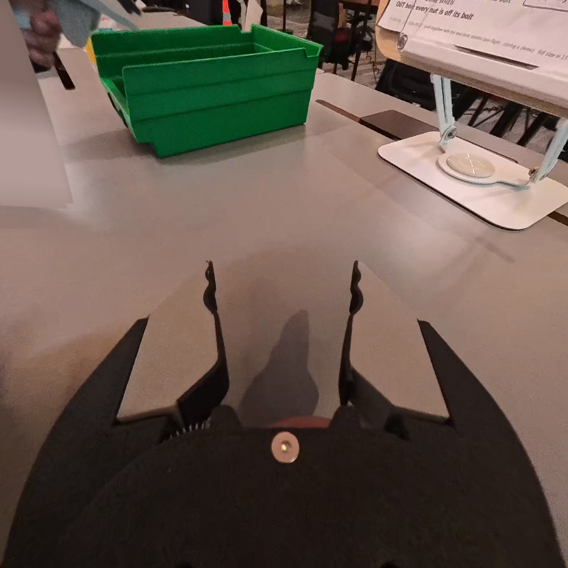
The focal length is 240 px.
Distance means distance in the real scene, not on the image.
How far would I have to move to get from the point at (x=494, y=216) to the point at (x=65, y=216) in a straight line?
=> 49.2 cm.
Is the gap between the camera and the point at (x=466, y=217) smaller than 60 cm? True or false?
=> True.
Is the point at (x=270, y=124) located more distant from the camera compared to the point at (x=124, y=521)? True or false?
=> True.
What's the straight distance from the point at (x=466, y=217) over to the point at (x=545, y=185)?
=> 15.5 cm.
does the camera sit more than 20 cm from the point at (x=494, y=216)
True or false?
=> True.
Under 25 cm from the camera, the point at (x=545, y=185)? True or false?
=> False.
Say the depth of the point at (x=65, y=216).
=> 26.4 cm.
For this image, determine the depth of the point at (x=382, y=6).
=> 28.6 cm.
